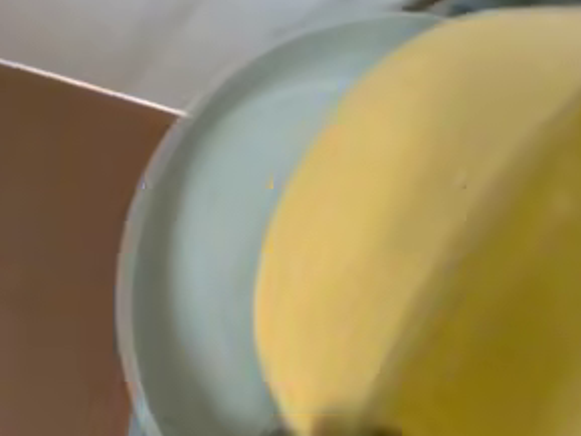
How far back from the lens is point [185, 199], in inches? 8.4 inches.
Give the pixel coordinates of the plate. Not visible? Then just say "NOT_FOUND". [200, 292]
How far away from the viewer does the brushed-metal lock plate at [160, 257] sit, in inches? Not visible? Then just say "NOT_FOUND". NOT_FOUND
